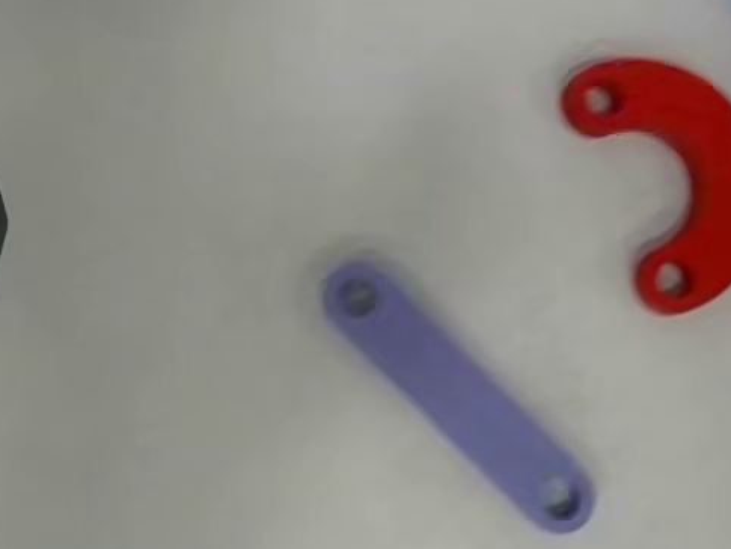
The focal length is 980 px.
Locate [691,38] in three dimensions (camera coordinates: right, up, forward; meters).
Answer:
(0.091, 0.066, 0.274)

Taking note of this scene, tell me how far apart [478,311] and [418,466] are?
0.043m

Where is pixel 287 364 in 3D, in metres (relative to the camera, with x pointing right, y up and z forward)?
(-0.020, -0.023, 0.250)

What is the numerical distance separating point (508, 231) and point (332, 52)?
0.222 ft

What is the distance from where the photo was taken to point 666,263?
10.22 inches

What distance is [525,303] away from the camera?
0.850 feet

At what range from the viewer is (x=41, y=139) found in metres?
0.249

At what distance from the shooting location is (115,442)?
24.2cm

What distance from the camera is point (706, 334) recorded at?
0.866ft

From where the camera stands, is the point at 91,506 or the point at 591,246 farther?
the point at 591,246

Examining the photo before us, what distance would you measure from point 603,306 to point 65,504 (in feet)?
0.483

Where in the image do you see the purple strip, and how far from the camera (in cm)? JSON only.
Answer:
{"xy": [458, 394], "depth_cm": 24.7}

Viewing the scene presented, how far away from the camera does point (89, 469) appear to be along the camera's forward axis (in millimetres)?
241

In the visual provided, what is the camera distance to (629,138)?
26.8 centimetres

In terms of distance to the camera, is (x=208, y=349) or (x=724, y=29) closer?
(x=208, y=349)

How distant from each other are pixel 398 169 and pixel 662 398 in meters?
0.092

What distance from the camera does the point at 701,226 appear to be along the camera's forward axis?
0.855ft
